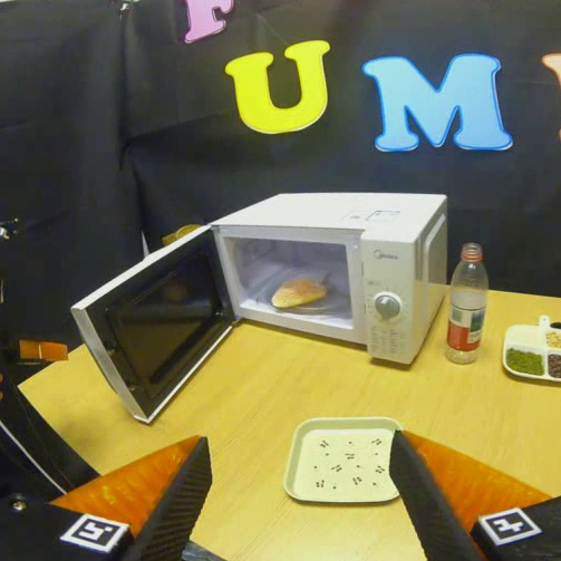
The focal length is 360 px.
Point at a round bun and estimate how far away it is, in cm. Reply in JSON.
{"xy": [299, 292], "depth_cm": 73.6}
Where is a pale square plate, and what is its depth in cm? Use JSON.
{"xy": [344, 460], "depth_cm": 41.0}
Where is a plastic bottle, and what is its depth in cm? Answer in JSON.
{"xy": [467, 303], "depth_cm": 49.5}
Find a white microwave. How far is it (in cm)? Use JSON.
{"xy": [399, 253], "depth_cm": 46.7}
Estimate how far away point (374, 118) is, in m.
0.734
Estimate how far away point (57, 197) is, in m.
1.000
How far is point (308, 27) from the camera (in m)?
0.668
